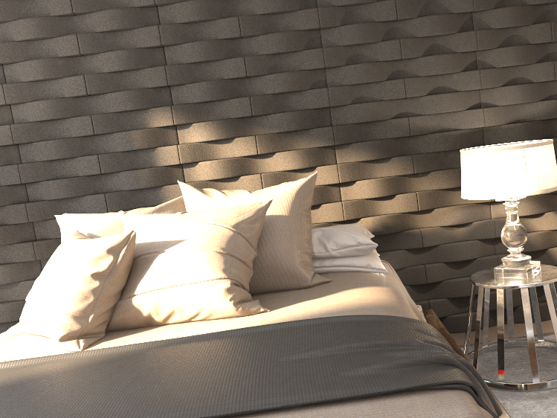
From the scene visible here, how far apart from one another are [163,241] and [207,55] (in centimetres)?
123

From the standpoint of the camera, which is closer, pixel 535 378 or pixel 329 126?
pixel 535 378

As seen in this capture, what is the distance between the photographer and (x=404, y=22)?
3363 mm

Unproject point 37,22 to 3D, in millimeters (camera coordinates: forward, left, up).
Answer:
(3415, 1170, 913)

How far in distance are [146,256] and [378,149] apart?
1417mm

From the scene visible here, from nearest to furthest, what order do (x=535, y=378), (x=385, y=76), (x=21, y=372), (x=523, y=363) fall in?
1. (x=21, y=372)
2. (x=535, y=378)
3. (x=523, y=363)
4. (x=385, y=76)

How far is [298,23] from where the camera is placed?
337 centimetres

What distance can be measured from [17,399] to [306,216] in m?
1.41

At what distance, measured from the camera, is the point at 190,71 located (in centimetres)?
343

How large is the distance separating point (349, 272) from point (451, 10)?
148 centimetres

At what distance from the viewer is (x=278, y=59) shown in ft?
11.2

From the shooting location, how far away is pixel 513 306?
136 inches

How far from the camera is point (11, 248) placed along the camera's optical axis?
11.7 feet

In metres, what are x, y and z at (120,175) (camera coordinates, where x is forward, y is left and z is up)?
(3.50, 0.80, 0.17)

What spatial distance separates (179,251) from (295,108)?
124cm

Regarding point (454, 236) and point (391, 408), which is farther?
point (454, 236)

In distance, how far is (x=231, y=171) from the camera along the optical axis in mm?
3447

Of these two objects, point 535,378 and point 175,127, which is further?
point 175,127

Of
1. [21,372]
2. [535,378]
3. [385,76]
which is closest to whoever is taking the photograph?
[21,372]

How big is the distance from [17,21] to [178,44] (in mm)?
780

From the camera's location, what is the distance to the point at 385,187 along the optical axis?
341 centimetres

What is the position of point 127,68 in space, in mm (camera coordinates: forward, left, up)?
(3414, 745, 703)

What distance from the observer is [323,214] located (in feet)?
11.4
